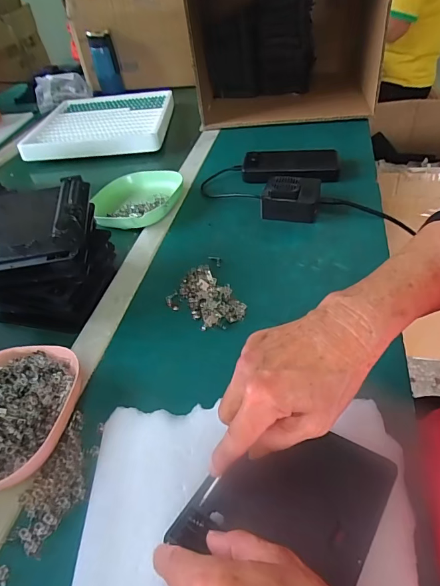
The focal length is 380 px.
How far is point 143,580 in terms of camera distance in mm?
251

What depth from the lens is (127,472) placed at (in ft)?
0.994

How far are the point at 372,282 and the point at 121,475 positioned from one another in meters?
0.240

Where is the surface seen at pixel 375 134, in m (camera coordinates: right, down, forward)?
(0.510, -0.521, 1.265)

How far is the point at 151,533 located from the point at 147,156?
66.3 centimetres

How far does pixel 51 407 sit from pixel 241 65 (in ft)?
2.738

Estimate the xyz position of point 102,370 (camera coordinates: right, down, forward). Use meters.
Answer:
(-0.118, 0.078, 0.385)

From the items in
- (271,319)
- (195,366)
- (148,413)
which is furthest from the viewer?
(271,319)

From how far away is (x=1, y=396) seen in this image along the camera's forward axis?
345 millimetres

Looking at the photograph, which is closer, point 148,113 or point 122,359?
point 122,359

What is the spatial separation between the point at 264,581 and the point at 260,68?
96.6 cm

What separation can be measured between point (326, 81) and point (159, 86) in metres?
0.453

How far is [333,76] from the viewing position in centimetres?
100.2

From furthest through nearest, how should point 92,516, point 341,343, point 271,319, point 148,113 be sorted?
1. point 148,113
2. point 271,319
3. point 92,516
4. point 341,343

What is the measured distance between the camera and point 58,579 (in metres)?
0.266

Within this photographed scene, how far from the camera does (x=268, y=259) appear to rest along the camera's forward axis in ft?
1.633

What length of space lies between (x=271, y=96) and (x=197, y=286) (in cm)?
69.7

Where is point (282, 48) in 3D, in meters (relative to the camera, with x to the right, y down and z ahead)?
(0.139, -0.545, 0.858)

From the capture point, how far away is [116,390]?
36.2 centimetres

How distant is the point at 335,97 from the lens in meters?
0.926

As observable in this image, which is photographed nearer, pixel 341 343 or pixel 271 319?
pixel 341 343

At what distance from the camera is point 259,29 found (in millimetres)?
817

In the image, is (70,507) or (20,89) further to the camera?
(20,89)
